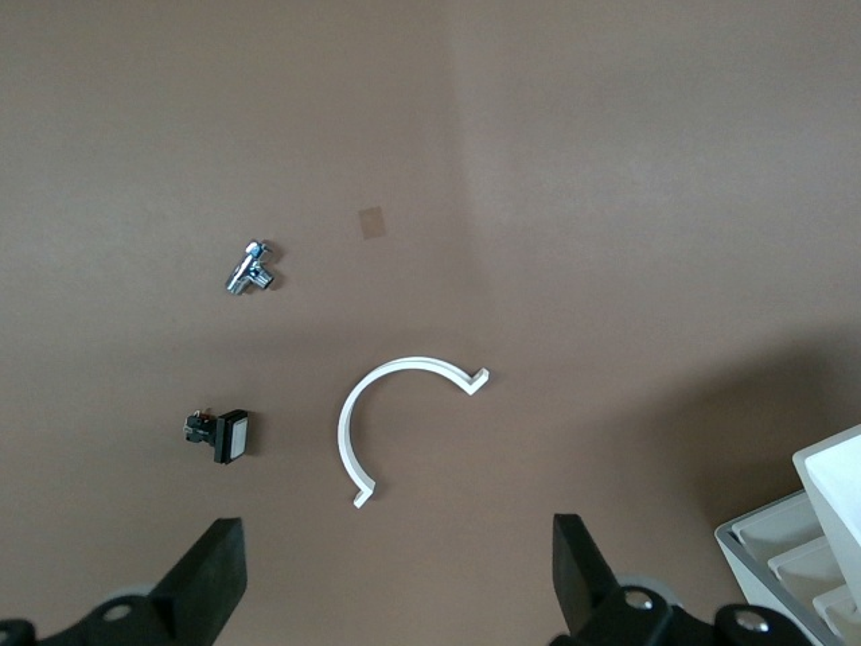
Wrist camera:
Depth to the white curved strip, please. 531 millimeters.
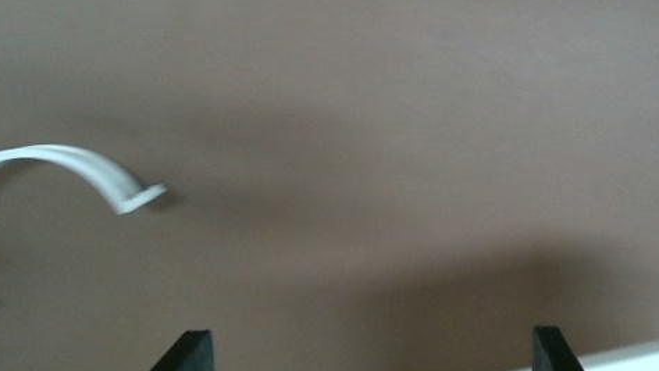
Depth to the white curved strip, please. 423 millimeters.
